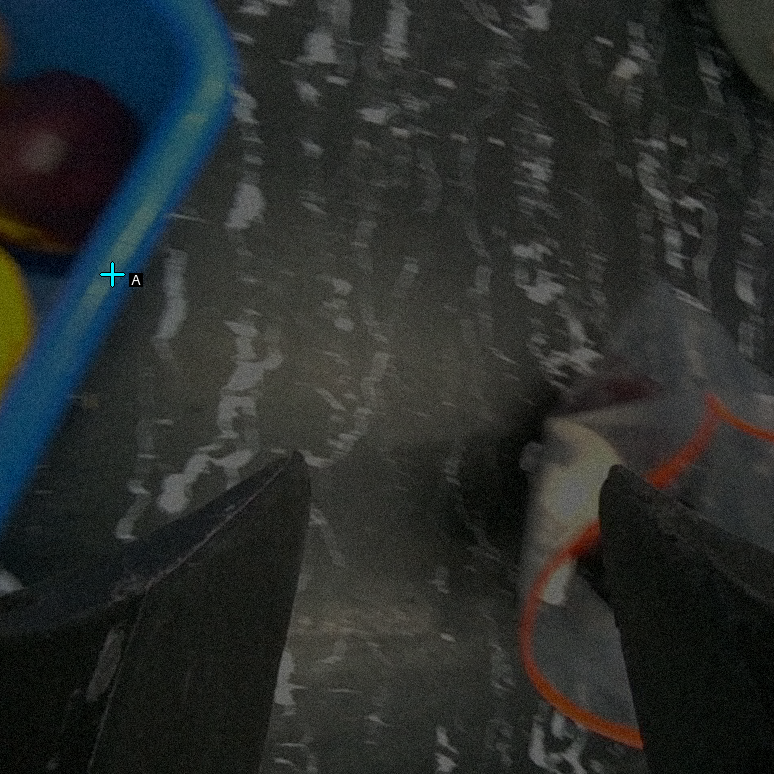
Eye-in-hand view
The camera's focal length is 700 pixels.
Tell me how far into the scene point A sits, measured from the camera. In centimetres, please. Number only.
24.5
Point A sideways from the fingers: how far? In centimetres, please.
left 12.2
